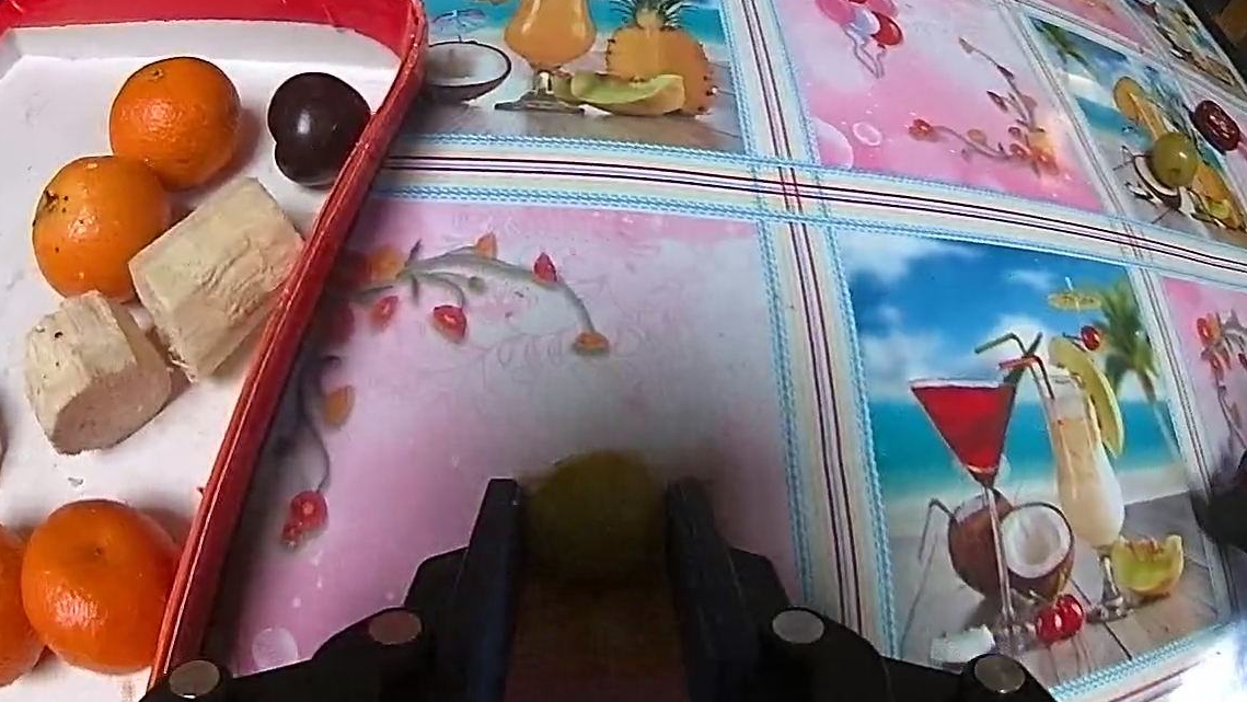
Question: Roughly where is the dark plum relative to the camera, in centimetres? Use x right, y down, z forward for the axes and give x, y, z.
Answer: (-6.5, -4.7, 14.7)

